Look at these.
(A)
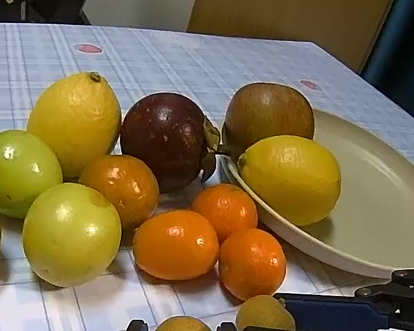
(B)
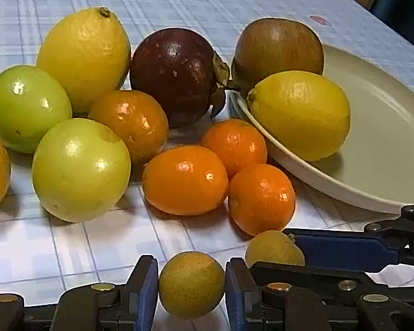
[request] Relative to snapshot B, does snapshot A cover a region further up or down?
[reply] up
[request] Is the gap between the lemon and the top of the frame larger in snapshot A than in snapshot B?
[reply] yes
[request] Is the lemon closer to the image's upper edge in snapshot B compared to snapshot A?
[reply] yes
